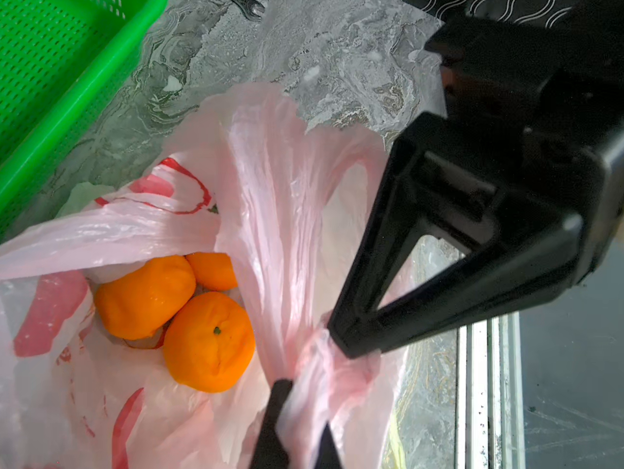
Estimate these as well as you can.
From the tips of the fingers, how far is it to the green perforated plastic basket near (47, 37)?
About 433 mm.
